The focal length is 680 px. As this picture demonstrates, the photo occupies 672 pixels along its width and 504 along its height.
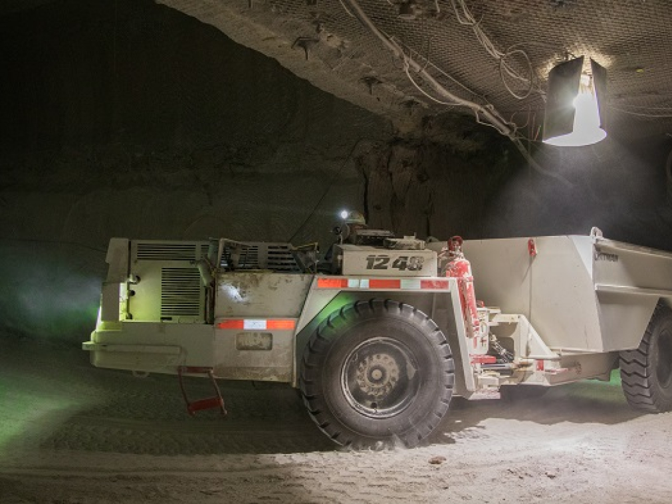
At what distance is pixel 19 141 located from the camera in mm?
11083

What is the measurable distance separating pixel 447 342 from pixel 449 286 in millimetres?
482

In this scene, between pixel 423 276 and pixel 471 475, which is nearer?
pixel 471 475

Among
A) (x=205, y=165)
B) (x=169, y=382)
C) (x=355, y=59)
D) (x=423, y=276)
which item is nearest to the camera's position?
(x=423, y=276)

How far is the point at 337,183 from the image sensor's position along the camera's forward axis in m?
9.82

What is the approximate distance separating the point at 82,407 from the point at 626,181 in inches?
337

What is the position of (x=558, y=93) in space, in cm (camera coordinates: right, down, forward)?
(208, -148, 643)

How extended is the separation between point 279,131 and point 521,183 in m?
4.11

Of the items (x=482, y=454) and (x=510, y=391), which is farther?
(x=510, y=391)

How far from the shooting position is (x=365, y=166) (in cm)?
993

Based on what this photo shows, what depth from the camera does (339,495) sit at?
4.36m

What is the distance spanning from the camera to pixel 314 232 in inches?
384

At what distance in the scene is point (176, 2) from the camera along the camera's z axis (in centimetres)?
568

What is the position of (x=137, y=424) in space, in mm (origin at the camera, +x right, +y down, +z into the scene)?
(-1883, 1634, 6434)

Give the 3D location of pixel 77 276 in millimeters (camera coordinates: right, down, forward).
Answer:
(-3805, 357, 9976)

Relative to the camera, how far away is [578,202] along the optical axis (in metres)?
11.3

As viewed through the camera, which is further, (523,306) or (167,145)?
(167,145)

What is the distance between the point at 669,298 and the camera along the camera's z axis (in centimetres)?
768

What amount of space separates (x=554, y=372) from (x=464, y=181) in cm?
520

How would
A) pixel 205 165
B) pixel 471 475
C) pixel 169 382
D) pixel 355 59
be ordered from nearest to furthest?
pixel 471 475 → pixel 355 59 → pixel 169 382 → pixel 205 165

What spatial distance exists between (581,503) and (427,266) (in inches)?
89.5

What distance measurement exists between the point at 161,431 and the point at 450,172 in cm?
650

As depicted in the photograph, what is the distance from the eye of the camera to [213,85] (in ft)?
33.9
